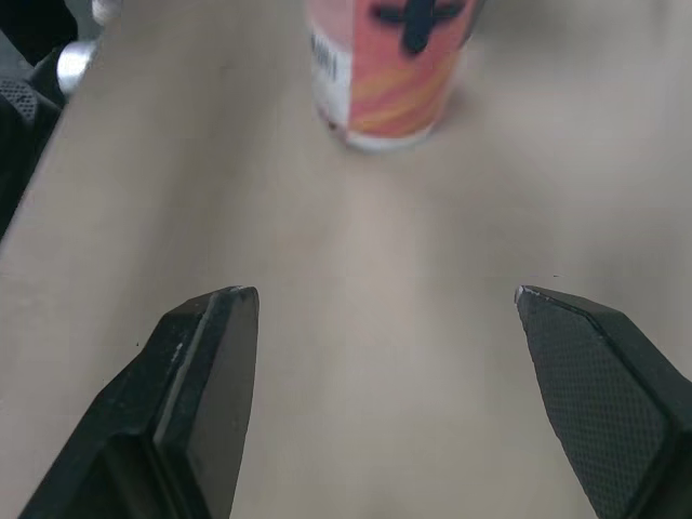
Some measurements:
Seen from the camera, which is farther off, the surface at <313, 418> or the surface at <53, 204>? surface at <53, 204>
Seen from the camera, which is farther off, the tube at pixel <389, 76> or the surface at <266, 123>? surface at <266, 123>
Seen from the camera, which is farther off, the surface at <235, 48> or the surface at <261, 244>? surface at <235, 48>
Give me the range from the camera to the surface at <79, 313>. Report lengths in millimetres. Number only. 151
Camera-to-surface at <135, 170> range (millimetres)? Number only. 173
Tell me how far it is between the tube at pixel <389, 76> and the surface at <313, 418>. Report lengths in millimetres. Number only. 118
